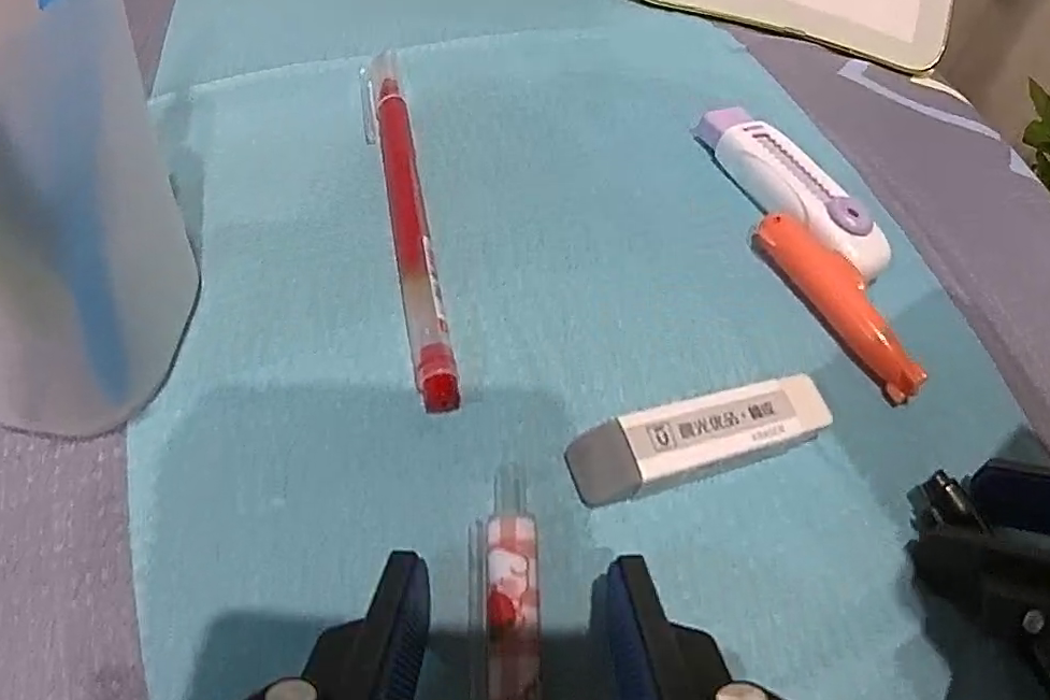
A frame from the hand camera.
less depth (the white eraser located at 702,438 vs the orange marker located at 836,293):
white eraser
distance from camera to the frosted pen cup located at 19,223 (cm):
9
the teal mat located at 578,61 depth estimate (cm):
23
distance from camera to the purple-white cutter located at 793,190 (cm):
19
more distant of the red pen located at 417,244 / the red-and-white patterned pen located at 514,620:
red pen
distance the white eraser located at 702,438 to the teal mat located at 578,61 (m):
0.17
